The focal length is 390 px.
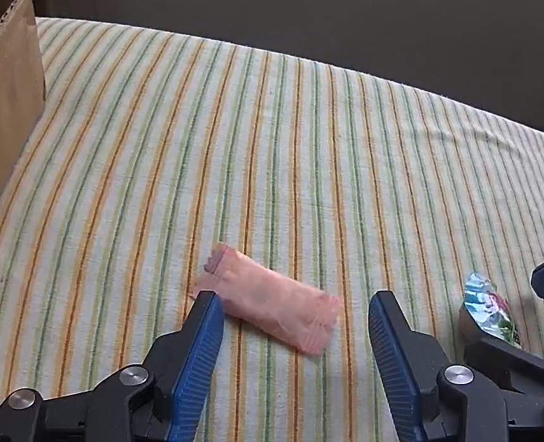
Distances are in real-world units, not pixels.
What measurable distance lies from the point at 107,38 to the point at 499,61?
2.189 feet

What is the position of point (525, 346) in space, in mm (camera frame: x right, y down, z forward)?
(115, 60, 147)

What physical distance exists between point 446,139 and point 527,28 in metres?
0.540

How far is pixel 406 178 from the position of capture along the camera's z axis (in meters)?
0.182

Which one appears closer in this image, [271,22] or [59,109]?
[59,109]

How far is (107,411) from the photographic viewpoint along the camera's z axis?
0.069 meters

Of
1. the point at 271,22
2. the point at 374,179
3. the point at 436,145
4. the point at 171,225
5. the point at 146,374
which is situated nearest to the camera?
the point at 146,374

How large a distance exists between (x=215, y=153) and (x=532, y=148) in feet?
0.717

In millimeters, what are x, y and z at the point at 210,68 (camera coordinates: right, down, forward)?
(-33, -78, 191)

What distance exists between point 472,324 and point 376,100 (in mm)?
134

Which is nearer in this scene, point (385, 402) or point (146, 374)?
point (146, 374)

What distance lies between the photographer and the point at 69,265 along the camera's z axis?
12.3 centimetres

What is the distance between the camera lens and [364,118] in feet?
0.650

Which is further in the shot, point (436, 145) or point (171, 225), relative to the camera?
point (436, 145)

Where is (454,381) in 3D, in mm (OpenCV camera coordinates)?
(39, 36, 74)

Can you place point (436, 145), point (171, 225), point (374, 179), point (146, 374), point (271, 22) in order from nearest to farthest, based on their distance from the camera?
point (146, 374) → point (171, 225) → point (374, 179) → point (436, 145) → point (271, 22)

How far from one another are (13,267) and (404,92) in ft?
0.728

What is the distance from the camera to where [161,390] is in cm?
7.7

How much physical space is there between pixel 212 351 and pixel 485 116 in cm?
22.9

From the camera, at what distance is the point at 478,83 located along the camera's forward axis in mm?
628

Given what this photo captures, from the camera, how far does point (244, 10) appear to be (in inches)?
21.46

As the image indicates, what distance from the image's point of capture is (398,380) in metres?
0.084

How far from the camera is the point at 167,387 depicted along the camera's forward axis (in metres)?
0.078
